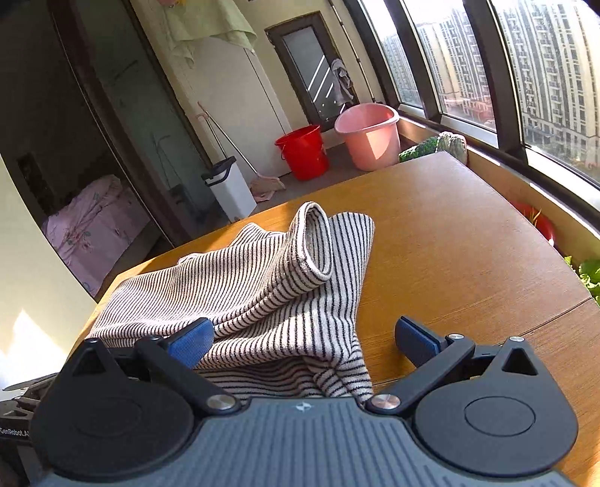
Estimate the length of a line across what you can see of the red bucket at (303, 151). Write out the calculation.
Physical span ~ 27.8 cm
Edge pixels: (286, 161), (323, 146)
Apparent span = sqrt((323 - 286)**2 + (161 - 146)**2) = 40 px
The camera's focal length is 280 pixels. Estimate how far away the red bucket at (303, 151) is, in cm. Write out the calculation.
Distance = focal length * physical span / apparent span = 280 * 27.8 / 40 = 194.6 cm
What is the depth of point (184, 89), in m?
1.762
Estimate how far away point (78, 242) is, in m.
1.255
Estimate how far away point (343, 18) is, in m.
1.523
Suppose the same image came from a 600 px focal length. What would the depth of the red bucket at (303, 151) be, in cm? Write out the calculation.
Distance = focal length * physical span / apparent span = 600 * 27.8 / 40 = 417.0 cm
